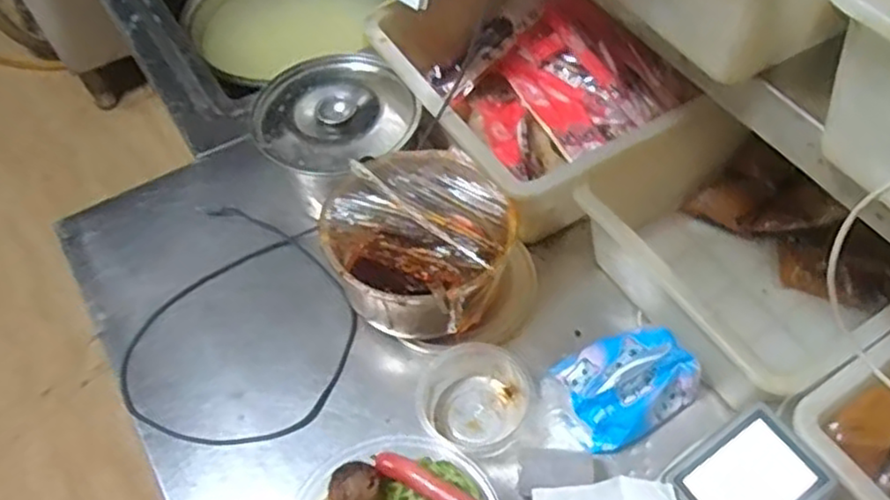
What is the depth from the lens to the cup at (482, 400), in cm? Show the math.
Edge pixels: (417, 396), (533, 396)
Actual span across the line of sight ≈ 10.8 cm
Apparent span = 533 − 417 = 116 px
Focal length ≈ 700 px
Depth = focal length × actual span / apparent span = 700 × 10.8 / 116 = 65.2 cm
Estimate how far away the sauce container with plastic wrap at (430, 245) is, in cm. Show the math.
Edge pixels: (318, 237), (518, 237)
Actual span across the line of sight ≈ 19.7 cm
Apparent span = 518 − 318 = 200 px
Depth = focal length × actual span / apparent span = 700 × 19.7 / 200 = 69.0 cm
